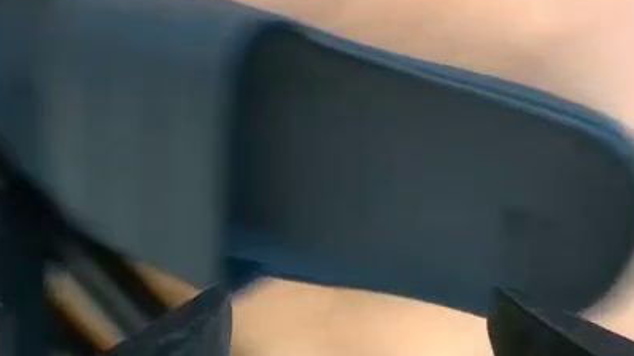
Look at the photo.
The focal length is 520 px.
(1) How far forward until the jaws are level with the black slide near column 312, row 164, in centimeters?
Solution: About 6.6cm
